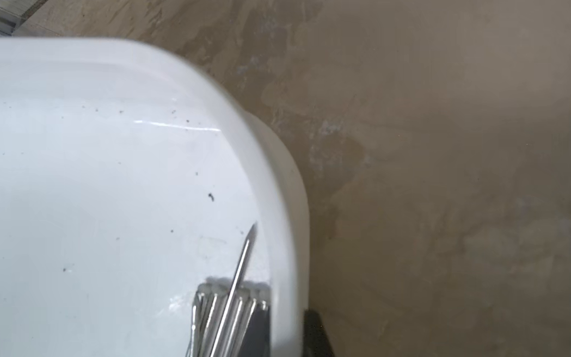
Estimate how far from the lens pixel <505, 329> is. (in inches) Answer in a sentence.
In this image, the depth of pixel <505, 329> is roughly 4.4 inches.
Distance to pixel <51, 291> exceeds distance to pixel <231, 291> by how much in inches? Answer in a sentence.
Compared with pixel <231, 291>, pixel <51, 291> is farther from the lens by 1.1 inches.
Compute the depth of pixel <452, 174> in camera coordinates. (in inches) Answer in a sentence.
In this image, the depth of pixel <452, 174> is roughly 5.0 inches.
Would you say pixel <164, 253> sits under 3 inches away from the camera?
No
Camera-to-pixel <53, 147> range in inches? Answer in a sentence.
From the viewpoint of this photo, pixel <53, 147> is 5.8 inches away.
Could you estimate how far pixel <416, 7> is from the camera in inches? Answer in a sentence.
From the lens, pixel <416, 7> is about 5.7 inches away.
